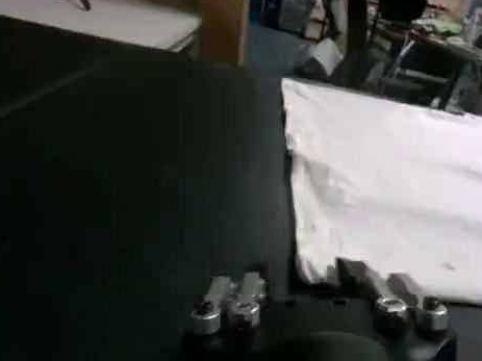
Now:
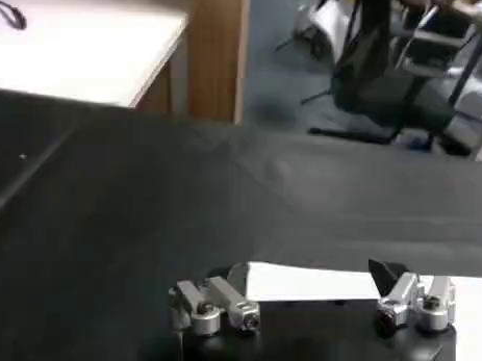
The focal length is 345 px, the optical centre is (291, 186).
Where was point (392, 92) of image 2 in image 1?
hidden
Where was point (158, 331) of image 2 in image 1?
[179, 116]
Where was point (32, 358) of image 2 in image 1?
[116, 112]
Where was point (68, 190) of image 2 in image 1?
[126, 71]
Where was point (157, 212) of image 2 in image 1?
[178, 85]
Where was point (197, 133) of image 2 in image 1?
[204, 63]
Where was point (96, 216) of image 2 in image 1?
[143, 81]
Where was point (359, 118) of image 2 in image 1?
hidden
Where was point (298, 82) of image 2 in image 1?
hidden
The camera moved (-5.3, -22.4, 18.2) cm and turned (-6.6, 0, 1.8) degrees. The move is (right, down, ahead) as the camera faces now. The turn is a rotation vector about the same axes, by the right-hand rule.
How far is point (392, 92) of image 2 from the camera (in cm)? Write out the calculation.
In image 1: hidden, so can't triangulate
Depth by eye ≈ 143.7 cm
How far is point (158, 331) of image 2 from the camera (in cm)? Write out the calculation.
In image 1: (179, 116)
Lens distortion: small
Without the rotation = (179, 116) rotated by (6.6, 0, -1.8) degrees = (173, 77)
Disparity in y = 77 − 331 = -254 px
Pixels from centre = 77 − 186 = -109 px
Depth = (focal length × move down − pixels from centre × move ahead) ÷ disparity = (345 × (-22.4) − (-109) × 18.2) ÷ (-254) = (-7728 − (-1983.8)) ÷ (-254) = -5744.2 ÷ (-254) = 22.6 cm
